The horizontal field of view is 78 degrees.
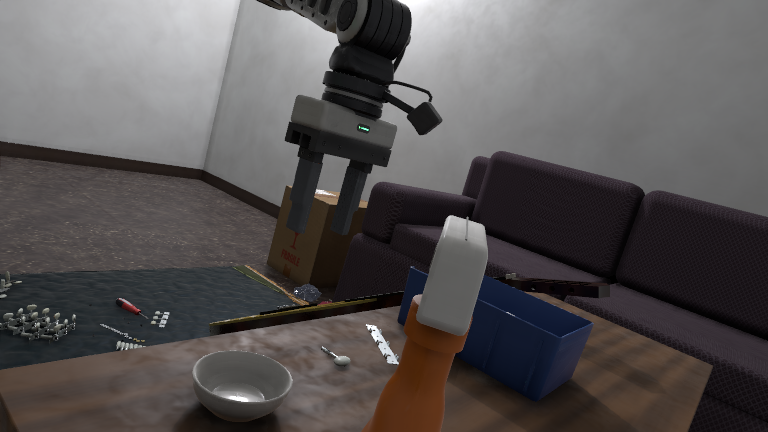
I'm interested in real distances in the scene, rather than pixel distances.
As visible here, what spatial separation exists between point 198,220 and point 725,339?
97.76 inches

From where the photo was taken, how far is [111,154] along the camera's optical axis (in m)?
3.412

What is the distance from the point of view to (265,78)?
3.519 meters

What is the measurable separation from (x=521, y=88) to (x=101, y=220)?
2.100 meters

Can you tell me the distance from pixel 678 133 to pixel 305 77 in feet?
7.430

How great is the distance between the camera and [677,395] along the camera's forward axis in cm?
75.2

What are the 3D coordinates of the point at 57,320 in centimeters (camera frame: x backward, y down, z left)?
(-127.8, 28.0, 87.5)

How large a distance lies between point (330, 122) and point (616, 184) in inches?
61.01

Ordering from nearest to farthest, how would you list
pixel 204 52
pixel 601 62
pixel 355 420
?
pixel 355 420 < pixel 601 62 < pixel 204 52

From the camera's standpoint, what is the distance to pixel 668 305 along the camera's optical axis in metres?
1.572

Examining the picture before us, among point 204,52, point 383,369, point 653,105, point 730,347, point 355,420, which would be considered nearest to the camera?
point 355,420

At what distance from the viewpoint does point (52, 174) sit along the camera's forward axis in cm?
284.0

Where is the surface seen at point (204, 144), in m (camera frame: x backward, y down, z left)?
(-3.920, -0.588, 1.475)

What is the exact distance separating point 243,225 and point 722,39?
2516mm

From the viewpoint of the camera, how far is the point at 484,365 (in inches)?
24.60

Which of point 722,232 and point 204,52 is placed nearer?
point 722,232

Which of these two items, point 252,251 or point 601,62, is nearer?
point 601,62

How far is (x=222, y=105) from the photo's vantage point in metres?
3.848

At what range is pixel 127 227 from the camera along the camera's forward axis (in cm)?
227.4

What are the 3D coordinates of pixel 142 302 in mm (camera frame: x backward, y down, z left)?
(-1560, 283, 790)

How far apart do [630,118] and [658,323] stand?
104.5cm

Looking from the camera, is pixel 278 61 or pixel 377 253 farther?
pixel 278 61

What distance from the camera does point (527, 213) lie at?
1.905 metres
